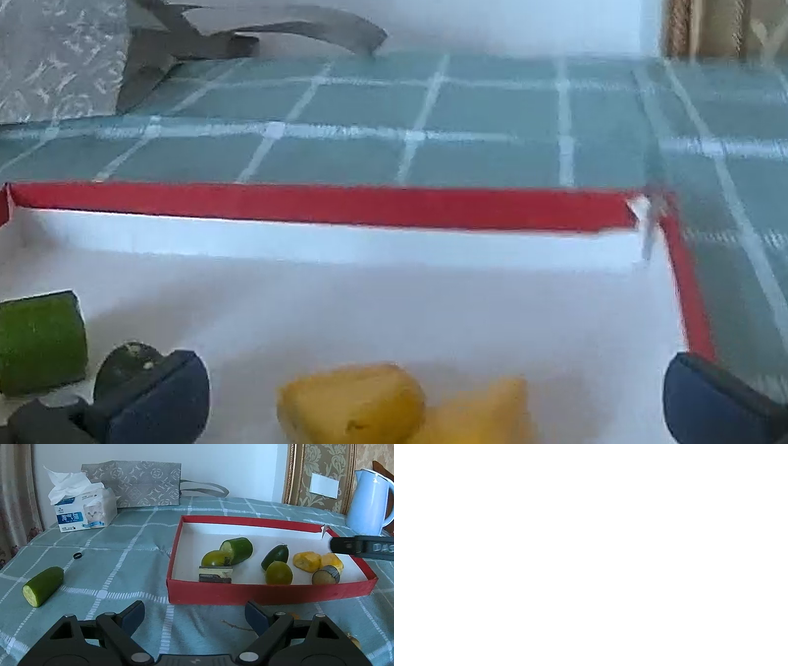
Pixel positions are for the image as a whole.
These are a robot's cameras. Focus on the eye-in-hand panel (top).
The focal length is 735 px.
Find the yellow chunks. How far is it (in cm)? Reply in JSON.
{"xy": [352, 415], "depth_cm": 20.5}
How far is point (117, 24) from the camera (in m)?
0.481
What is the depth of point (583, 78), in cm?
54.5
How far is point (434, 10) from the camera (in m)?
0.752
